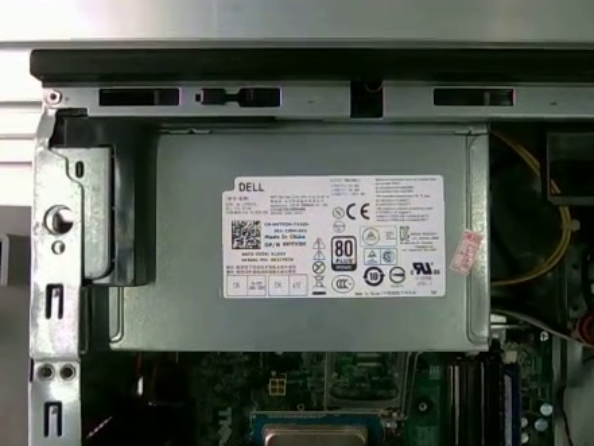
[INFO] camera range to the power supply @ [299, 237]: 7.3 inches
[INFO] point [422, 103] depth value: 7.1 inches
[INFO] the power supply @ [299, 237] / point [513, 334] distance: 7.9 inches
